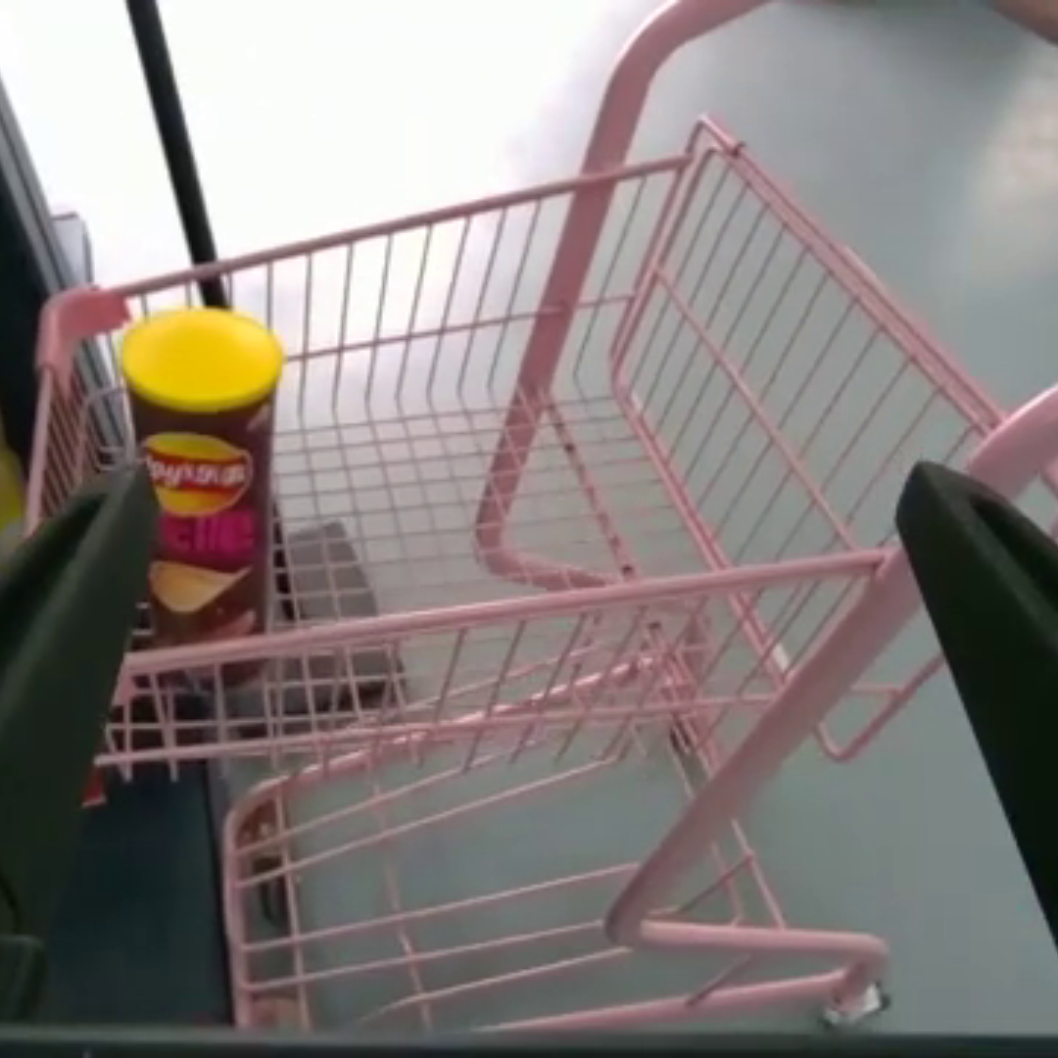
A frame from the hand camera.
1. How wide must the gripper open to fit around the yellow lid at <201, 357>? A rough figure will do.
0.07 meters
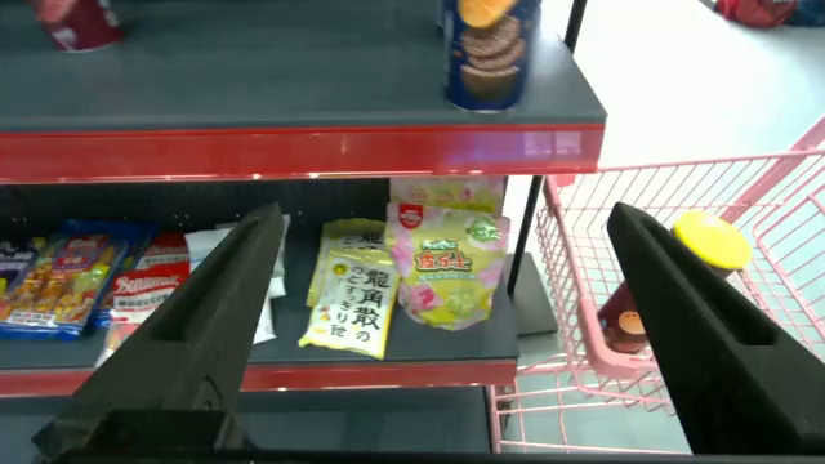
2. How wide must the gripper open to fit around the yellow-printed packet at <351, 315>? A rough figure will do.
0.12 meters
